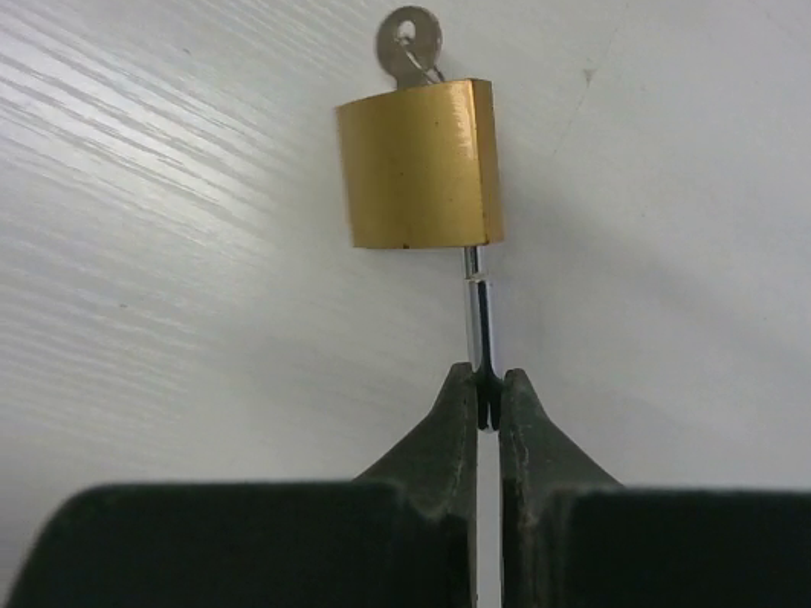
1. Where in the image can you see a round-headed silver key? It may not be in the frame, in which case answer 'n/a'.
<407, 42>
2. Locate the small square brass padlock and estimate the distance from the camera (inches). It may not be in the frame, in which case answer 'n/a'.
<420, 161>, 6 in
